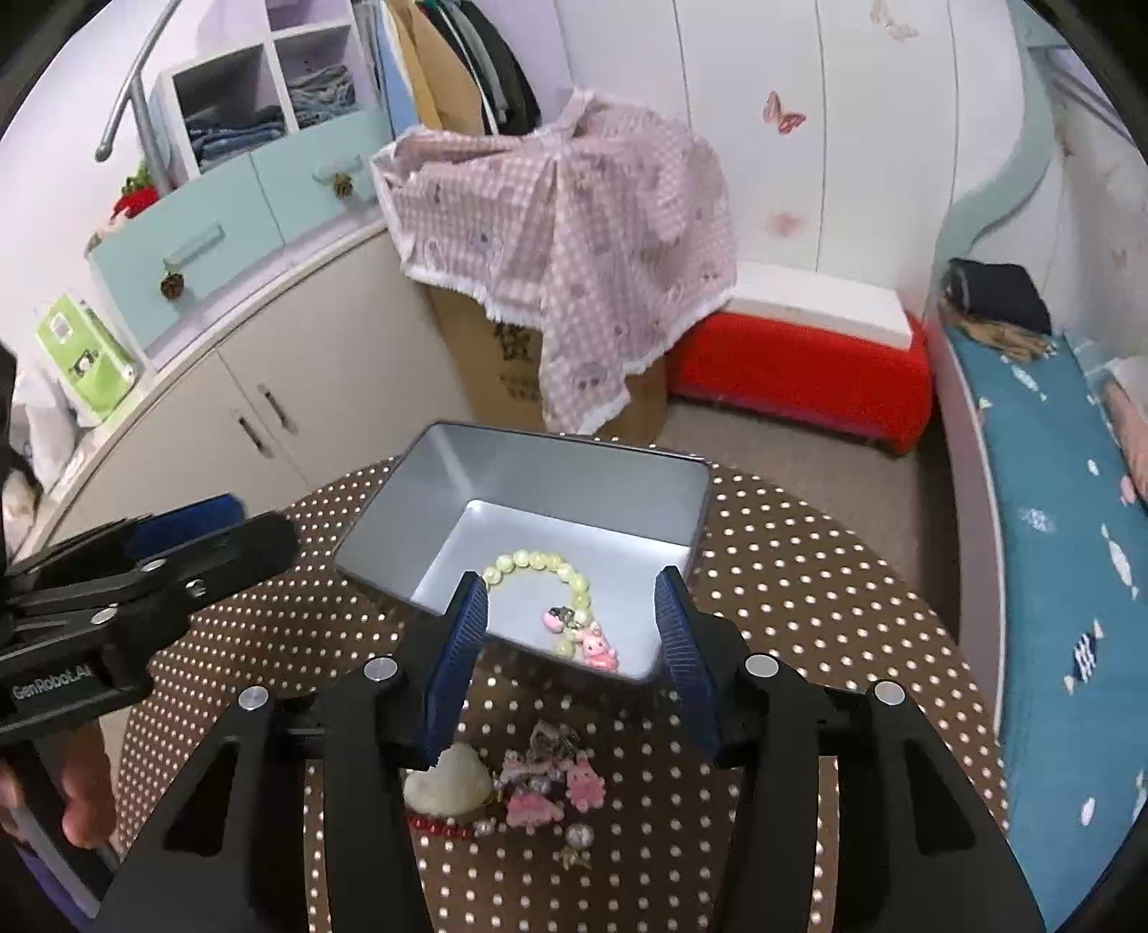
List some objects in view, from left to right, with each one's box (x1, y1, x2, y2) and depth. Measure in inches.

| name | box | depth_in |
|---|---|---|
| gray metal box | [335, 423, 710, 682] | 10.3 |
| pink checkered cloth | [372, 90, 736, 433] | 27.3 |
| white stone | [403, 743, 494, 818] | 5.8 |
| cardboard box | [428, 287, 667, 445] | 40.9 |
| pink charm bracelet | [481, 550, 618, 671] | 7.8 |
| red stool | [667, 311, 933, 455] | 39.5 |

